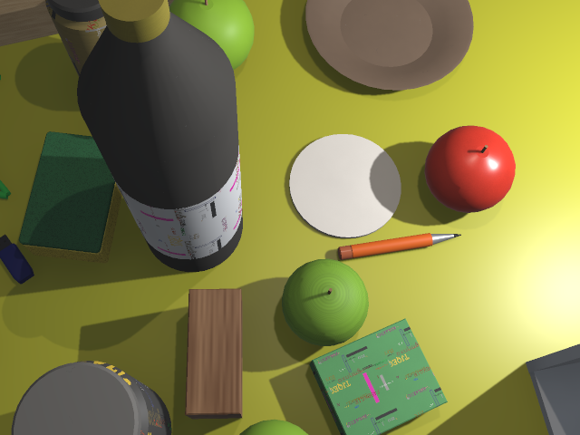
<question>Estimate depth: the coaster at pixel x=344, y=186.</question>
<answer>Around 60cm.</answer>
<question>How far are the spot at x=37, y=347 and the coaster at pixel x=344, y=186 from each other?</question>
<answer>Around 30cm.</answer>
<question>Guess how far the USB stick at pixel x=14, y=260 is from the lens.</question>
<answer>Around 55cm.</answer>
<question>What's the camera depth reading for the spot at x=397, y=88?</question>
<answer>Around 62cm.</answer>
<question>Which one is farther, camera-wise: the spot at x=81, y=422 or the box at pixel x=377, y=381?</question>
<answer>The box at pixel x=377, y=381.</answer>
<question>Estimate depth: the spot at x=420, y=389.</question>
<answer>Around 51cm.</answer>
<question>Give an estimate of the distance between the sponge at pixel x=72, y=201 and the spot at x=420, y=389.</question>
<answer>Around 32cm.</answer>
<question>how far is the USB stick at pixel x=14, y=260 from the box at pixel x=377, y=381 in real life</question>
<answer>Around 32cm.</answer>
